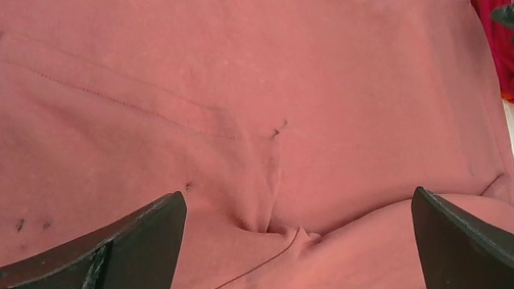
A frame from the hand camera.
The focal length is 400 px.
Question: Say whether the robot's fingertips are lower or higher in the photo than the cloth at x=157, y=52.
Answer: lower

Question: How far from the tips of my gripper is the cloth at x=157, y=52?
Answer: ~7.2 inches

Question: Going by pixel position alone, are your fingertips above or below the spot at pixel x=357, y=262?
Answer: above

